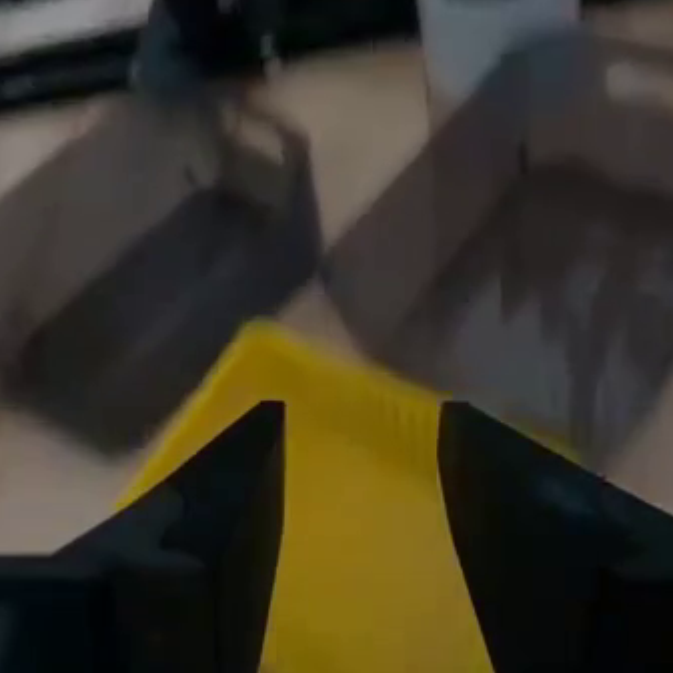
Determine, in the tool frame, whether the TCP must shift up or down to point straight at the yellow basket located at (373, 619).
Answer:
down
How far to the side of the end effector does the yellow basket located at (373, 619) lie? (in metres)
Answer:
right: 0.014 m
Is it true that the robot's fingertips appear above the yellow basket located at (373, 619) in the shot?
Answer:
yes
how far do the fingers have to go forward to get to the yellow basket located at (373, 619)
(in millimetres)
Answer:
114 mm
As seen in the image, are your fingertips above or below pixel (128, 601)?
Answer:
above
